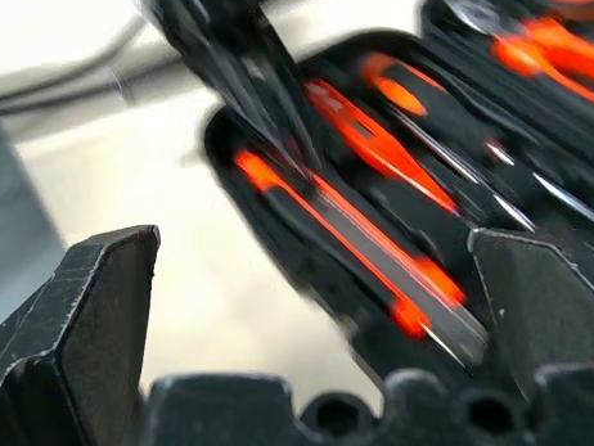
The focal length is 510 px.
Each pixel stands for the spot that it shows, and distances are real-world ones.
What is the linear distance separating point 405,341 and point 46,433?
6.03 inches

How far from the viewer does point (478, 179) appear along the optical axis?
0.235 meters

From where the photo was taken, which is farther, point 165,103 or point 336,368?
point 165,103

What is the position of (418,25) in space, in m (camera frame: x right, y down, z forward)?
(0.072, -0.117, 0.302)

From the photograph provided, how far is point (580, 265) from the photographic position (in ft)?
0.240

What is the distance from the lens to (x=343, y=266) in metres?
0.215

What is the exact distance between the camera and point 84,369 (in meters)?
0.063

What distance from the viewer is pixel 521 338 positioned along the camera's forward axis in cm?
8.7

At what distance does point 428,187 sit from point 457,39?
0.107m

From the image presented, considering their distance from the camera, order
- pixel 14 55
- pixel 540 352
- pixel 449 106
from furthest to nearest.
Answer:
pixel 14 55 → pixel 449 106 → pixel 540 352

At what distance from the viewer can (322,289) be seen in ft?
0.678

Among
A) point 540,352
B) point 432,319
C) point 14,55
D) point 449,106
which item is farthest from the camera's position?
point 14,55

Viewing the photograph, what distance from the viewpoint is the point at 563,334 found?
7.5 cm

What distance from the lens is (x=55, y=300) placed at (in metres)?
0.064

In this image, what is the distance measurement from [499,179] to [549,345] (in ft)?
0.551

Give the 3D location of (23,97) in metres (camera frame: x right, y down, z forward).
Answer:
(-0.175, -0.081, 0.321)

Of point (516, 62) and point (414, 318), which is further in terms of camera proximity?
point (516, 62)

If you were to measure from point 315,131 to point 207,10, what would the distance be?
0.235 ft

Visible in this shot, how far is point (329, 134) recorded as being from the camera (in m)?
0.255

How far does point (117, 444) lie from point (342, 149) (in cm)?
20.0

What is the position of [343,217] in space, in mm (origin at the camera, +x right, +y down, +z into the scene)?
(21, -2, 227)

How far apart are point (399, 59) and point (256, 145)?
0.100 m

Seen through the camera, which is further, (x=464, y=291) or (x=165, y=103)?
(x=165, y=103)
